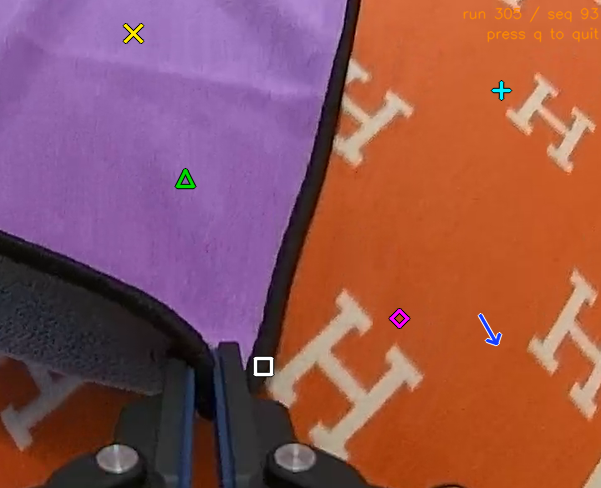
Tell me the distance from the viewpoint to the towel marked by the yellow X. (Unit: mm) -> 237
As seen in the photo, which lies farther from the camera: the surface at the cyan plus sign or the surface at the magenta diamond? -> surface at the cyan plus sign
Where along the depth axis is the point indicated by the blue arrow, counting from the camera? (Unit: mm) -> 190
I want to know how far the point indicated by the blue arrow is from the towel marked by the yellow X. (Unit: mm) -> 224
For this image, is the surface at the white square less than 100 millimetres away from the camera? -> nope
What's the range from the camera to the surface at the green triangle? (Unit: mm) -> 203
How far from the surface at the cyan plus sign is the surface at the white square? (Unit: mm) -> 186
